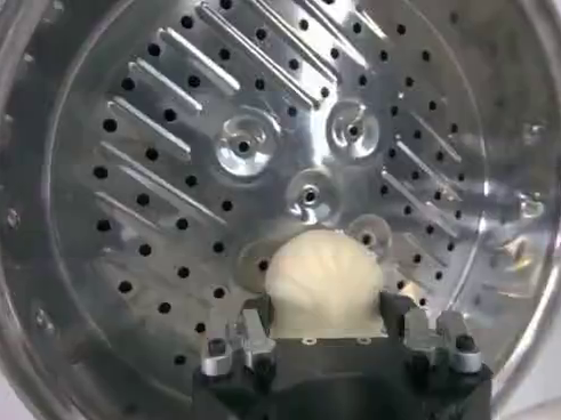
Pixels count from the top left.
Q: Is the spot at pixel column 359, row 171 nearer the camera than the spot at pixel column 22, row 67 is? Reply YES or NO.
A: NO
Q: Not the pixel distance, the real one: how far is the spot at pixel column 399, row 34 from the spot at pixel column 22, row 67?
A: The segment joining the spot at pixel column 399, row 34 and the spot at pixel column 22, row 67 has a length of 20.6 centimetres.
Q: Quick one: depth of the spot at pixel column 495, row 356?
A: The distance from the camera to the spot at pixel column 495, row 356 comes out to 20.8 centimetres.
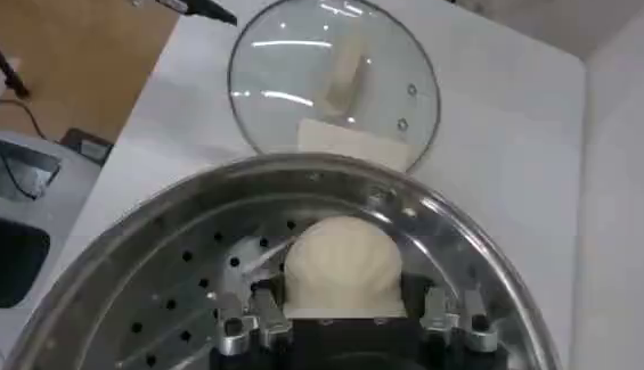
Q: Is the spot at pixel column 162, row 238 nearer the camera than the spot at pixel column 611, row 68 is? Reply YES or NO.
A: YES
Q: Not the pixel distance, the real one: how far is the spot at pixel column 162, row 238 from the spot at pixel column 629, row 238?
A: The segment joining the spot at pixel column 162, row 238 and the spot at pixel column 629, row 238 has a length of 50.5 centimetres.
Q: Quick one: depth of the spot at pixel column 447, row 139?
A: The distance from the camera to the spot at pixel column 447, row 139 comes out to 49.3 centimetres.
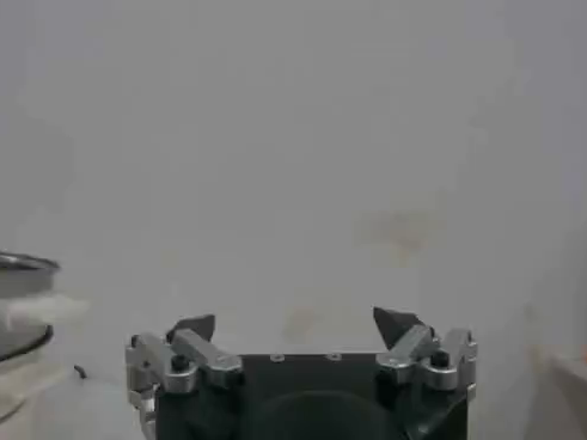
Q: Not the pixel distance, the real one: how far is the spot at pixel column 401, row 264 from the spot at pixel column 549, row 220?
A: The segment joining the spot at pixel column 401, row 264 and the spot at pixel column 549, row 220 has a length of 24.4 centimetres.
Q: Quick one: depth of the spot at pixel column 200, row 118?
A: The distance from the camera to the spot at pixel column 200, row 118 comes out to 69.5 centimetres.
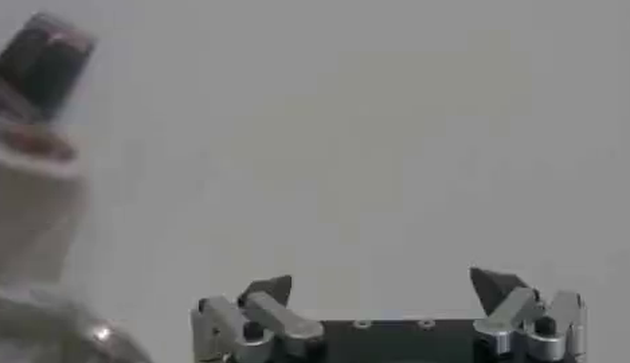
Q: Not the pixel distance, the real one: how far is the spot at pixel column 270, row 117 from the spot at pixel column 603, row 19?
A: The segment joining the spot at pixel column 270, row 117 and the spot at pixel column 603, row 19 has a length of 37.0 centimetres.
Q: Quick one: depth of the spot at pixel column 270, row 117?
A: The distance from the camera to the spot at pixel column 270, row 117 comes out to 46.0 centimetres.
